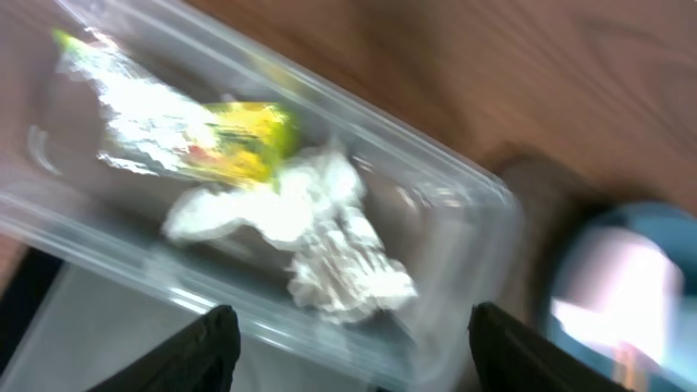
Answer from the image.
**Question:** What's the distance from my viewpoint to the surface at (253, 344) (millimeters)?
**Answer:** 274 mm

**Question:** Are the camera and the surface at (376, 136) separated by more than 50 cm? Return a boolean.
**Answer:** False

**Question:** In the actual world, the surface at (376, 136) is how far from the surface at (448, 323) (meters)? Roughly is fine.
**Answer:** 0.18 m

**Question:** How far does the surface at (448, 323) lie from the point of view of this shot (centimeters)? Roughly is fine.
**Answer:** 31 cm

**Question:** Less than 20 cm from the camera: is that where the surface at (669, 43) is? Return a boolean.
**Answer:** False

